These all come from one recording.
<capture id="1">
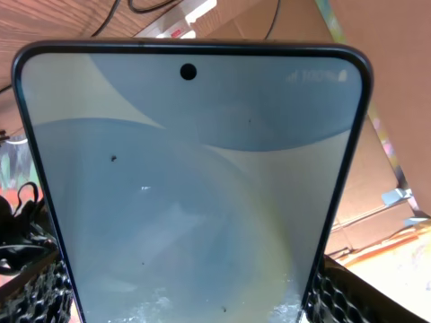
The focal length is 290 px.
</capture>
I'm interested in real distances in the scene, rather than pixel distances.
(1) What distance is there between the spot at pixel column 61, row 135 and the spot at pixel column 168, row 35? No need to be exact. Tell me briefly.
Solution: Somewhere around 48 cm.
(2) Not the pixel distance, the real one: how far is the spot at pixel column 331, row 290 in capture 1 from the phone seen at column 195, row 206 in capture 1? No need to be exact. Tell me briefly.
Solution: roughly 4 cm
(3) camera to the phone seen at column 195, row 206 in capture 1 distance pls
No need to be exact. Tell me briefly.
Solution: 7 cm, roughly.
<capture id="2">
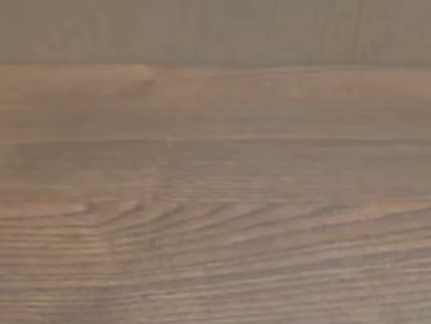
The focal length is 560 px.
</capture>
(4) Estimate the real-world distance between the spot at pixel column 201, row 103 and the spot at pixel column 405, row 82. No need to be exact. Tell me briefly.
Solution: Estimated: 22 cm.
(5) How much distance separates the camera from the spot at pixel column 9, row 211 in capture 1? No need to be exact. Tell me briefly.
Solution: Looks like 47 cm.
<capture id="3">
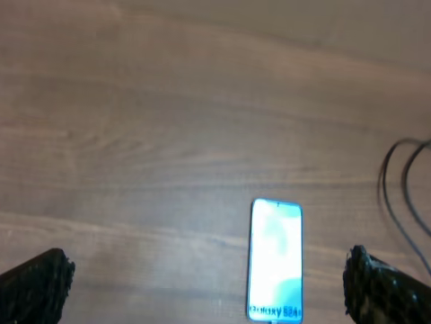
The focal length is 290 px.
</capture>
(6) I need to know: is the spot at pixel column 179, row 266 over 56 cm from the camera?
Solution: no
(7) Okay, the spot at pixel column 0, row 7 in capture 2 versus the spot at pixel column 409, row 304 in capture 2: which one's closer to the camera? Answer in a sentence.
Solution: The spot at pixel column 409, row 304 in capture 2 is closer.
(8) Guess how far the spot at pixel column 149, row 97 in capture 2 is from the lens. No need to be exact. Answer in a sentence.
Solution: That's 56 cm.
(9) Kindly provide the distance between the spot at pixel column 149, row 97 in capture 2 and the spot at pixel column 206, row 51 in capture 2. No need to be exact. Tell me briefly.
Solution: Somewhere around 11 cm.
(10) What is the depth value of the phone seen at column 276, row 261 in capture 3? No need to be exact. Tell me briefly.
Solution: Close to 40 cm.
